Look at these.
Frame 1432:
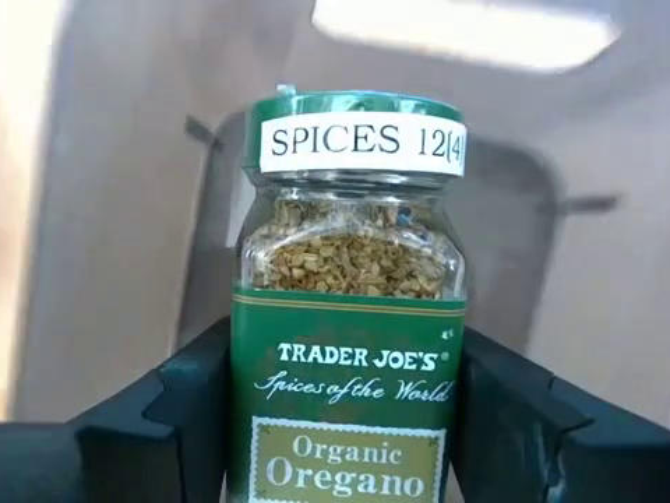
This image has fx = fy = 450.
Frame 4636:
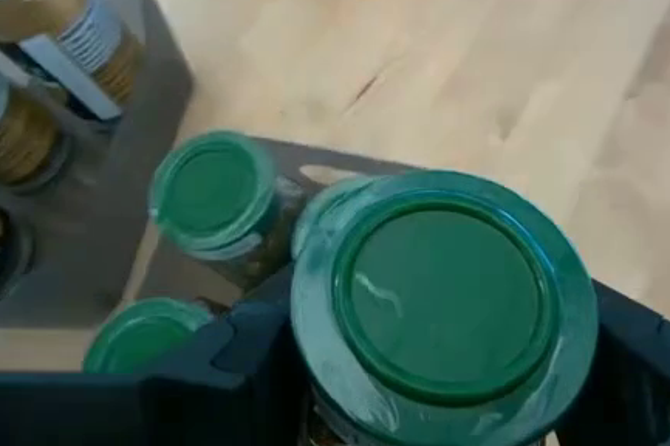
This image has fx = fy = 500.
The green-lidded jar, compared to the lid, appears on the right side in the image.
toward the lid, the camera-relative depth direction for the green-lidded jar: farther
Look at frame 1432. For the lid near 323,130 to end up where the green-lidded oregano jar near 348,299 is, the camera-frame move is 0.004 metres to the right, 0.027 metres down and 0.000 metres back.
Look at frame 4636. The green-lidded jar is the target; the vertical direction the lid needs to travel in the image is down.
